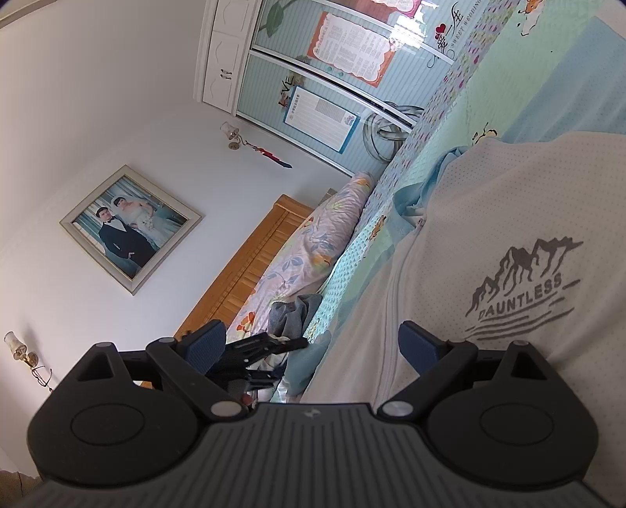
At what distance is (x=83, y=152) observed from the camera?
1668mm

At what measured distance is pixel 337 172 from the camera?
8.521ft

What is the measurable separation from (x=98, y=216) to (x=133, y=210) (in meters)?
0.29

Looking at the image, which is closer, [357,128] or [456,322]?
[456,322]

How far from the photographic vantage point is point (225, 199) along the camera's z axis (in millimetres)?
2069

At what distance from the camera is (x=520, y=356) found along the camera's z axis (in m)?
0.07

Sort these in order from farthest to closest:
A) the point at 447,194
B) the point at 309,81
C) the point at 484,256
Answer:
the point at 309,81
the point at 447,194
the point at 484,256

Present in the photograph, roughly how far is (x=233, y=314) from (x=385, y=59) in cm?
199.7

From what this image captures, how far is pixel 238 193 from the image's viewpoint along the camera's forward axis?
2127 mm

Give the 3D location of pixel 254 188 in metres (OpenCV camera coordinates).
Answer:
(-0.471, -0.522, 2.195)

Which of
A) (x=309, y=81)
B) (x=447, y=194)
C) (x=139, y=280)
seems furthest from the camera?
(x=309, y=81)

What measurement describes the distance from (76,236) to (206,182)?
3.577 ft

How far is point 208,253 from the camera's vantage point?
6.002 feet

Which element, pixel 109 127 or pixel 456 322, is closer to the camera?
pixel 456 322

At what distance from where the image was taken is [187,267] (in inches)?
68.28

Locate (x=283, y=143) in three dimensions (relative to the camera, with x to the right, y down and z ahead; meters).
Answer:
(-0.295, -1.041, 2.565)

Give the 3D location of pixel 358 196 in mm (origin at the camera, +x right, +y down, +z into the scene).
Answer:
(214, -293, 1421)

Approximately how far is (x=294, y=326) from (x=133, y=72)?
2311 millimetres

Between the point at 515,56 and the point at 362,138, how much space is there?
2224mm

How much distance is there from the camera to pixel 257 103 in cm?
243.1

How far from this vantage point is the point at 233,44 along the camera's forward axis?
2014 millimetres

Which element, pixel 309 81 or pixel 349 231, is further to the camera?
pixel 309 81

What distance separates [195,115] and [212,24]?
3.058ft
